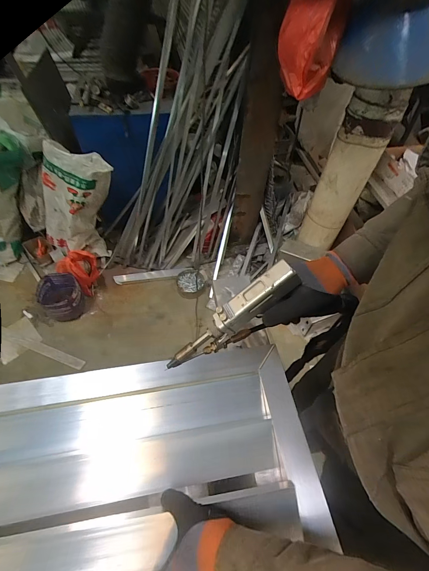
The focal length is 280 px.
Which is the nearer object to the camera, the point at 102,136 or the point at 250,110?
the point at 250,110

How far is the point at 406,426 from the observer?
0.241 meters

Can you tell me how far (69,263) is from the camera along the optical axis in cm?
135.0

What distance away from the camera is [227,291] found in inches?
28.20

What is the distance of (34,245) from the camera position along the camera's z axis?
164.4 cm

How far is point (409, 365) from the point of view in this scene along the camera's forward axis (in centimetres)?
22.5

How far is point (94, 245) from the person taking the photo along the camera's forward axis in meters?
1.664

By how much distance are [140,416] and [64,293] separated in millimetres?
1219

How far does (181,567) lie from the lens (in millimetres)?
334

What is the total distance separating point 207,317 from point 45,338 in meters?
0.839

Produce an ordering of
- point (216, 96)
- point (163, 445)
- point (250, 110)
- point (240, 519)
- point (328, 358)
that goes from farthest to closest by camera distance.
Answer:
point (216, 96) > point (250, 110) > point (328, 358) > point (163, 445) > point (240, 519)

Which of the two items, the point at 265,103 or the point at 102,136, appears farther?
the point at 102,136

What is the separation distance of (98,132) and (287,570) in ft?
5.636

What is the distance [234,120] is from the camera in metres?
1.335

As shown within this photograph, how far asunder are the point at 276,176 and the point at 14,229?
5.019 feet

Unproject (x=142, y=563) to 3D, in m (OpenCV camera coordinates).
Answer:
(-0.098, 0.381, 0.378)

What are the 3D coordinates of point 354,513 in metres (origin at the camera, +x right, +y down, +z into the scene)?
(0.247, 0.401, 0.487)

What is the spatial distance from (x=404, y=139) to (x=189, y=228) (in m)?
1.879

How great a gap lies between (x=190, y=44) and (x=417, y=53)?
3.199 ft

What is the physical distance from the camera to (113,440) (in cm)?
47.6

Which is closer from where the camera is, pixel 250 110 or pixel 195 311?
pixel 250 110

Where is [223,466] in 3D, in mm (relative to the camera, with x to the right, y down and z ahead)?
(16, 305, 466)

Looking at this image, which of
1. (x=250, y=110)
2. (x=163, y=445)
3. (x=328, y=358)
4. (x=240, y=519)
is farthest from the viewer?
(x=250, y=110)
